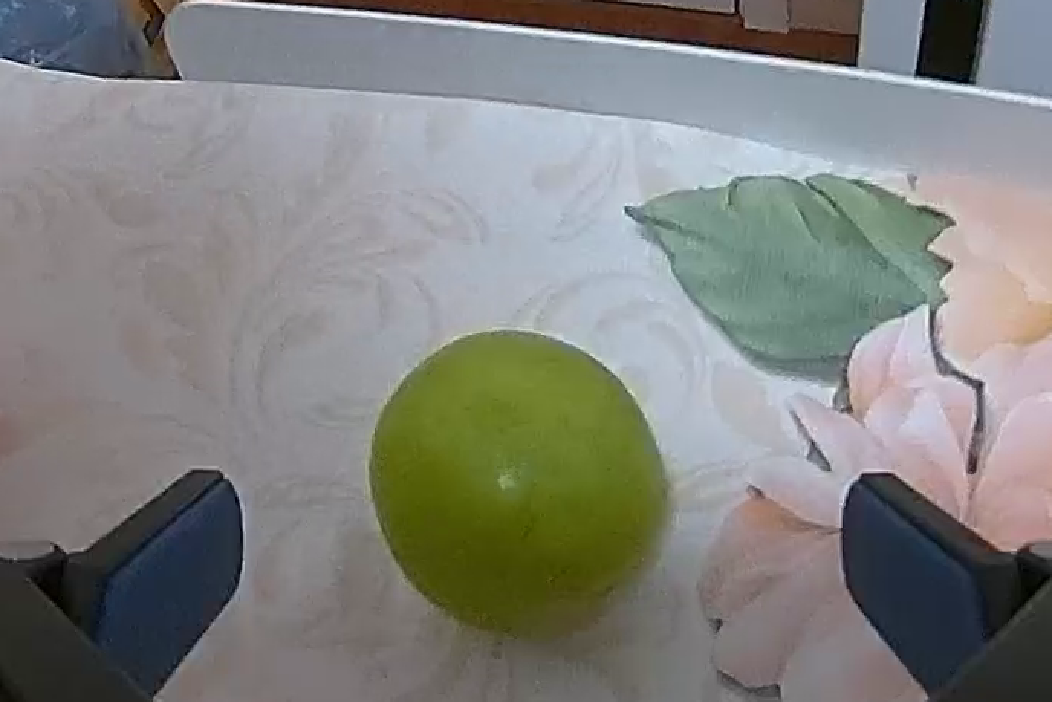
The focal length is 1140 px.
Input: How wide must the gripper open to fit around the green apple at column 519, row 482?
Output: 5.3 cm
